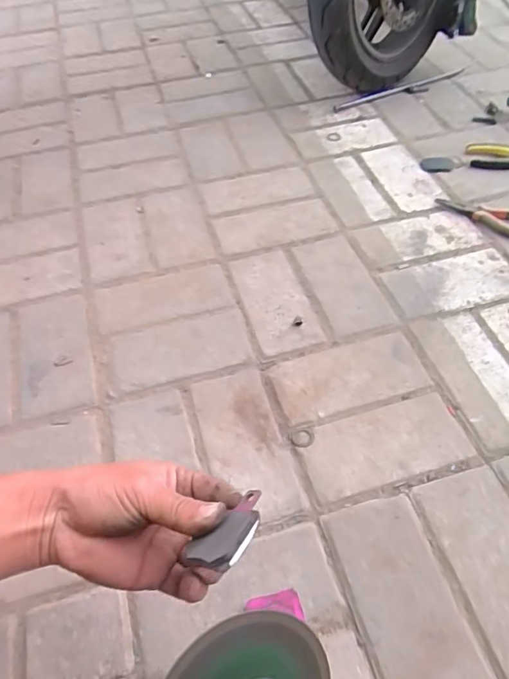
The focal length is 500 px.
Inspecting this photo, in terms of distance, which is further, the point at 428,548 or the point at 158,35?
the point at 158,35

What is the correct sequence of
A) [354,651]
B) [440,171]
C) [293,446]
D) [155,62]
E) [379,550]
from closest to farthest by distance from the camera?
[354,651], [379,550], [293,446], [440,171], [155,62]

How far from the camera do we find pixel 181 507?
299mm

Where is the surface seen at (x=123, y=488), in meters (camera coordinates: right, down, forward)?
(-0.080, 0.091, 0.303)

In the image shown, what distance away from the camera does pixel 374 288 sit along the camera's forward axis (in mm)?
696

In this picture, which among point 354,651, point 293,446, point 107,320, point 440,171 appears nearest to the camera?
point 354,651

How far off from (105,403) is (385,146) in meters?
0.679

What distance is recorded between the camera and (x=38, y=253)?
0.762 metres

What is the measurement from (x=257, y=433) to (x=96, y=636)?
0.815 feet

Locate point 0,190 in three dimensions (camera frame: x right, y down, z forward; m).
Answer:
(-0.448, -0.262, 0.878)

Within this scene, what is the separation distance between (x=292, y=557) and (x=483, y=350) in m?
0.351

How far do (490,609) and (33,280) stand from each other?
0.687m

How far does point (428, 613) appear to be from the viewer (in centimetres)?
45.0

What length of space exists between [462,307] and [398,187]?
27.1 cm

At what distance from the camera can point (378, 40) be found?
1.020 metres

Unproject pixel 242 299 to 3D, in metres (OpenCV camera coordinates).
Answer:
(-0.017, -0.056, 0.695)

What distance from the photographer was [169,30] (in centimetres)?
129.4

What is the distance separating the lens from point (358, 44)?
882mm

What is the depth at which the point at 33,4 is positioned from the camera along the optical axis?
136.8 centimetres

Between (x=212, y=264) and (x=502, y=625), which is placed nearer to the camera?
(x=502, y=625)

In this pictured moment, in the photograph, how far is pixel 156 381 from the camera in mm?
615

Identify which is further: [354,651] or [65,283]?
[65,283]

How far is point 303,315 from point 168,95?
665 mm
